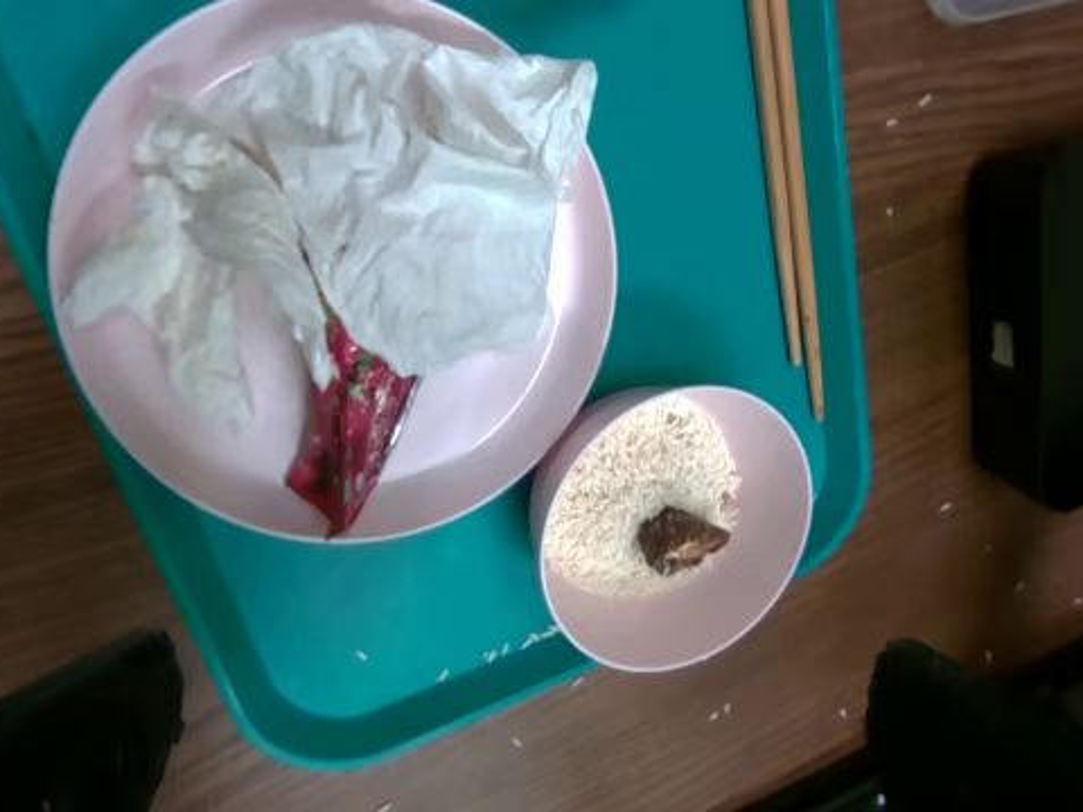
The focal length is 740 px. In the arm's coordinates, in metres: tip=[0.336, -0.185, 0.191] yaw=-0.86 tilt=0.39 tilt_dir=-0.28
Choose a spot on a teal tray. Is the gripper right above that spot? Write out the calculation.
Teal tray: at (427, 598)
Spot straight below the gripper: (368, 400)
Error right in the image ≈ 0.025 m
Error up in the image ≈ -0.097 m
Image right, in the arm's axes = (cos(yaw), sin(yaw)) = (cos(-0.86), sin(-0.86)) = (0.652, -0.758)
Image up, in the arm's axes = (-sin(yaw), cos(yaw)) = (0.758, 0.652)
Move = error right * image right + error up * image up = 0.025 * (0.652, -0.758) + (-0.097) * (0.758, 0.652) = (-0.057, -0.082) m
New position = tip + move = (0.336, -0.185) + (-0.057, -0.082) = (0.279, -0.267) m
Length of the move = sqrt((-0.057)^2 + (-0.082)^2) = 0.100 m
Lined up (within 0.02 m)? 0.100 >= 0.02, so no
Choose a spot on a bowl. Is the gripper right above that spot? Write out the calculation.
Bowl: at (648, 632)
Spot straight below the gripper: (368, 400)
Error right in the image ≈ 0.115 m
Error up in the image ≈ -0.115 m
Image right, in the arm's axes = (cos(yaw), sin(yaw)) = (cos(-0.86), sin(-0.86)) = (0.652, -0.758)
Image up, in the arm's axes = (-sin(yaw), cos(yaw)) = (0.758, 0.652)
Move = error right * image right + error up * image up = 0.115 * (0.652, -0.758) + (-0.115) * (0.758, 0.652) = (-0.012, -0.162) m
New position = tip + move = (0.336, -0.185) + (-0.012, -0.162) = (0.324, -0.347) m
Length of the move = sqrt((-0.012)^2 + (-0.162)^2) = 0.162 m
Lined up (within 0.02 m)? 0.162 >= 0.02, so no
